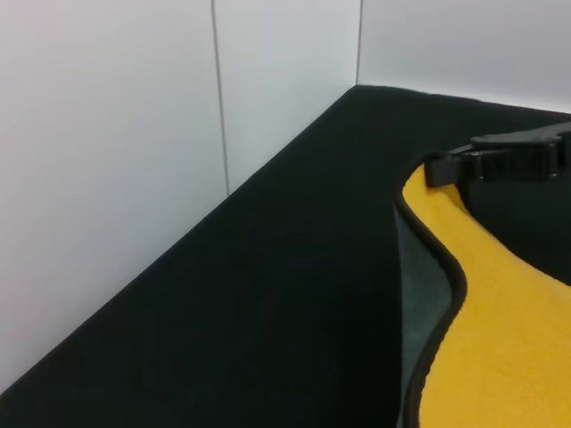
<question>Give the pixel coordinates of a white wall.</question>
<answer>(135, 134)</answer>
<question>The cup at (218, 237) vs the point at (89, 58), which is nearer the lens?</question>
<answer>Not in frame</answer>
